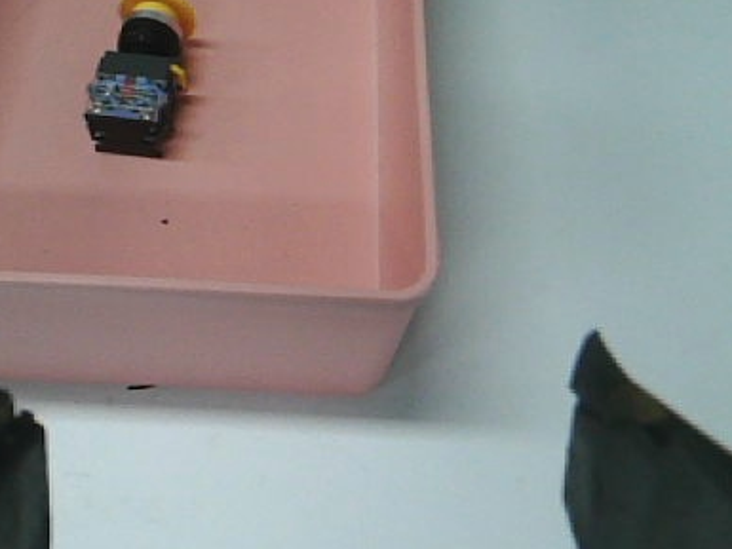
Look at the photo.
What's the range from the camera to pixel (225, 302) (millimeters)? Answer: 295 millimeters
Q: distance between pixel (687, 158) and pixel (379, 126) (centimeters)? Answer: 14 centimeters
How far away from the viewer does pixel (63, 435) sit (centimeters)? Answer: 36 centimeters
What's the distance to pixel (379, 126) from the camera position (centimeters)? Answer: 44 centimeters
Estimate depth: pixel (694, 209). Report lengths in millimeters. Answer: 437 millimeters
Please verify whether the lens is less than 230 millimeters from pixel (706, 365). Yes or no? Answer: No
